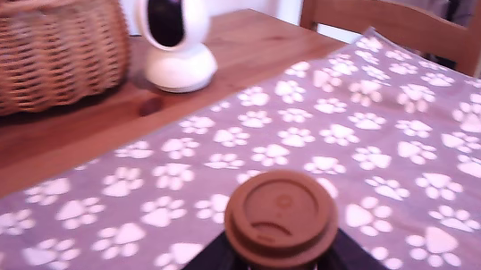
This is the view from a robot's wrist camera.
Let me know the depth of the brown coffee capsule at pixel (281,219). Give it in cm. 10.7
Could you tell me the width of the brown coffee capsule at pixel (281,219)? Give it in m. 0.030
